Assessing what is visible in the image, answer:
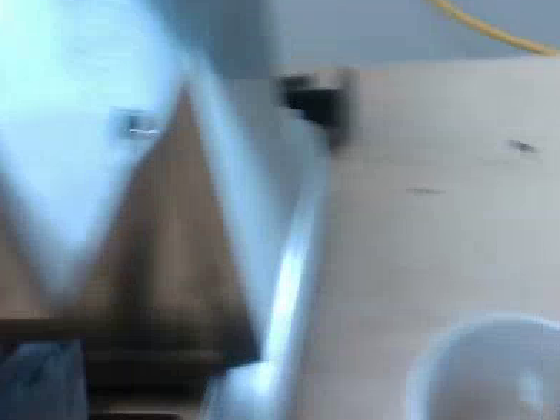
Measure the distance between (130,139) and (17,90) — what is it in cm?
6.4

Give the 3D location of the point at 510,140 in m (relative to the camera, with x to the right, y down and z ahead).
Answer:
(0.154, -0.046, 0.578)

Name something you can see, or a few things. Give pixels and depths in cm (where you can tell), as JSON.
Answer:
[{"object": "light wooden table", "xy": [549, 189], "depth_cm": 54.0}, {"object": "small clear measuring glass", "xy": [492, 417]}, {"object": "machine", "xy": [77, 159], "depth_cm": 23.5}]

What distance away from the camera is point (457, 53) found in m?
1.145

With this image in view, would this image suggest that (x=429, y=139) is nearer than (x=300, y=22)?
Yes

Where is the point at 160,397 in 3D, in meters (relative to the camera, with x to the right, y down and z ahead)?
(-0.055, 0.087, 0.410)

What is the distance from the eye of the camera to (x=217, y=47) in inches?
13.58

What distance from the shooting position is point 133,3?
267 mm

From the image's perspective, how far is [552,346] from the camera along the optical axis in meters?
0.365

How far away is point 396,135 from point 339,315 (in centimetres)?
16.0

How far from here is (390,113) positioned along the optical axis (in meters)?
0.618

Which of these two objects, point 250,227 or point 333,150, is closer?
point 250,227

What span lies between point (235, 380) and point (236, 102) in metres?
0.133

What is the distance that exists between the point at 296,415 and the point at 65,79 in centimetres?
27.5

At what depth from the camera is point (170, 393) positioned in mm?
410

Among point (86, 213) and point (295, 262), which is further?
point (295, 262)

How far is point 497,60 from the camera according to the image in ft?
2.108

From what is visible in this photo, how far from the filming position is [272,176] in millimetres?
434
